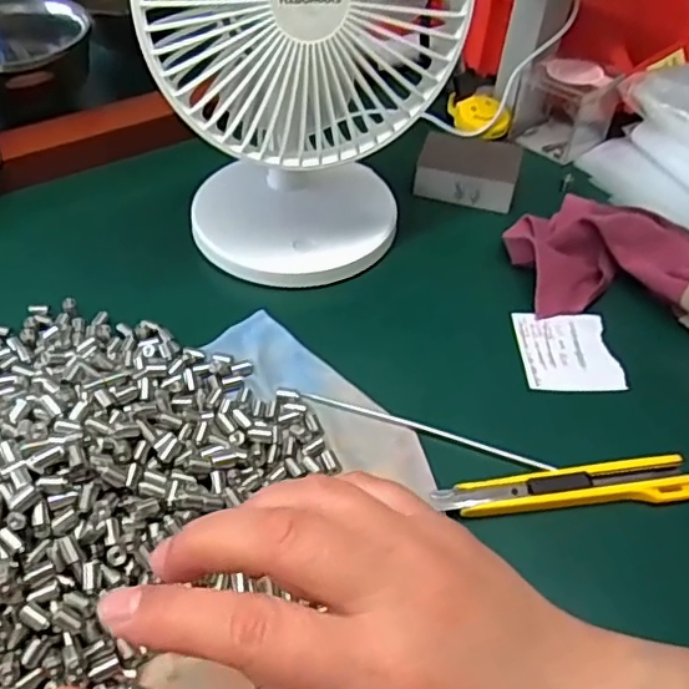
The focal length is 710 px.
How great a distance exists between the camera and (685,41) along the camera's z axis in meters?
0.607

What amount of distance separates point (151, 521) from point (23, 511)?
0.052 meters

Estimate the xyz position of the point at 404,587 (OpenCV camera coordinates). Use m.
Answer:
(0.016, 0.067, 0.193)

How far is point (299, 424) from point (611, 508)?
15.7cm

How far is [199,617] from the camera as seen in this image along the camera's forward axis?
0.589 ft

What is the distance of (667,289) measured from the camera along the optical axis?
0.428m

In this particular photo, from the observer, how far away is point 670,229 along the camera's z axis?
44.0 centimetres

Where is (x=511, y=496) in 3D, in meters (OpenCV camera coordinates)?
(0.078, 0.072, 0.335)

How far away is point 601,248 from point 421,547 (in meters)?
0.304

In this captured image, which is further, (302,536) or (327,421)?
(327,421)

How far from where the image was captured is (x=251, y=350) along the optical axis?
39.7 cm

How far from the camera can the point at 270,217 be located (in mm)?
467

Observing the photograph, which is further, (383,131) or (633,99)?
(633,99)

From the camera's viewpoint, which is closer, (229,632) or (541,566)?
(229,632)

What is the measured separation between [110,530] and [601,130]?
482 millimetres

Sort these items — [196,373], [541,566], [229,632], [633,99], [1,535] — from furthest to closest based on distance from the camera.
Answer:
[633,99], [196,373], [541,566], [1,535], [229,632]

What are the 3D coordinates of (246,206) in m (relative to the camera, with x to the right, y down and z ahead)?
(-0.067, -0.093, 0.476)

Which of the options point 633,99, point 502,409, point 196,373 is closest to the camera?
point 196,373

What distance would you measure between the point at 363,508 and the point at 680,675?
10.9cm

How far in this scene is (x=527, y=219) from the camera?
1.579ft

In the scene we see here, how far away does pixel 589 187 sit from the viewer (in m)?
0.536

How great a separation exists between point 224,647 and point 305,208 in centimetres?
34.2

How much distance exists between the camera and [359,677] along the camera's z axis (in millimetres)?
178
